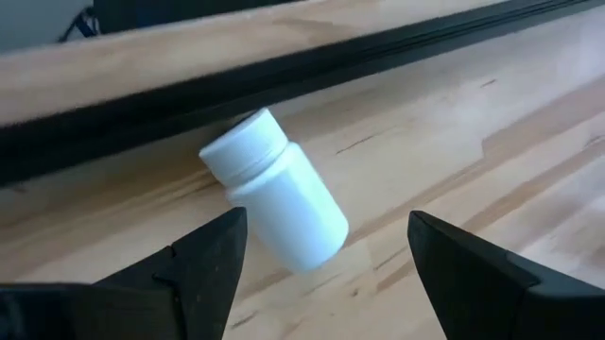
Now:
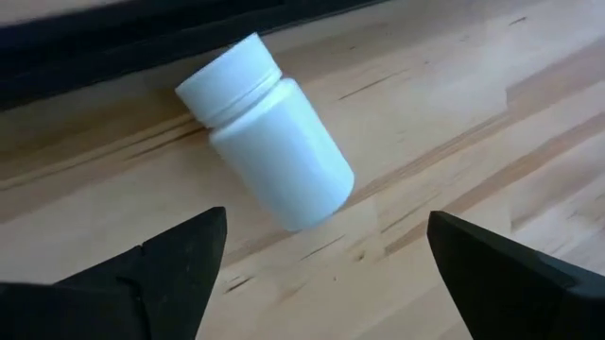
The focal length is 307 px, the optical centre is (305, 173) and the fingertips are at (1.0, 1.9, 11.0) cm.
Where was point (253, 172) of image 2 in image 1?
[263, 224]
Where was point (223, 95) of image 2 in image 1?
[240, 162]
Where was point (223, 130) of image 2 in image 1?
[238, 189]
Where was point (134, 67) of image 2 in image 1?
[165, 135]
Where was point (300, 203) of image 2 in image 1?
[302, 250]
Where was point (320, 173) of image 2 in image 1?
[320, 226]
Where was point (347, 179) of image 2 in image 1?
[342, 229]
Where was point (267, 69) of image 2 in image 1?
[276, 140]
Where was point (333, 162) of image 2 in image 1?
[330, 216]
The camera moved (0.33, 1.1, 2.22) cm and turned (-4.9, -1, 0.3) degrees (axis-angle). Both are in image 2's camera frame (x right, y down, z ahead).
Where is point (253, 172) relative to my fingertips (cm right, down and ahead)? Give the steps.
Same point in image 1: (263, 224)
Lens distortion: small
Without the rotation = (263, 224) rotated by (4.9, 1, -0.3) degrees = (269, 197)
Parallax in y = 197 - 172 = 25 px
Pixels from centre = 197 - 173 = 24 px
Depth = (focal length * move down - pixels from centre * move ahead) / parallax = (307 * 1.1 - 24 * 2.22) / 25 = (337.7 - 53.28) / 25 = 284.42 / 25 = 11.4 cm
Right of the camera = (x - centre x) * depth / focal length = (253 - 305) * 11.4 / 307 = -1.9 cm
Down from the camera = (y - centre y) * depth / focal length = (172 - 173) * 11.4 / 307 = 0.0 cm
From the fingertips = (right, down, depth) - fingertips = (-1.9, 0.0, 11.4) - (1.0, 1.9, 11.0) = (-2.9, -1.9, 0.4) cm
Between the fingers? maybe
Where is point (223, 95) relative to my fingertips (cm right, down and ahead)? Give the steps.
Same point in image 1: (240, 162)
Lens distortion: small
Without the rotation = (240, 162) rotated by (4.9, 1, -0.3) degrees = (245, 136)
Parallax in y = 136 - 95 = 41 px
Pixels from centre = 136 - 173 = -37 px
Depth = (focal length * move down - pixels from centre * move ahead) / parallax = (307 * 1.1 - (-37) * 2.22) / 41 = (337.7 - (-82.14)) / 41 = 419.84 / 41 = 10.2 cm
Right of the camera = (x - centre x) * depth / focal length = (223 - 305) * 10.2 / 307 = -2.7 cm
Down from the camera = (y - centre y) * depth / focal length = (95 - 173) * 10.2 / 307 = -2.6 cm
From the fingertips = (right, down, depth) - fingertips = (-2.7, -2.6, 10.2) - (1.0, 1.9, 11.0) = (-3.7, -4.5, -0.8) cm
Between the fingers? no
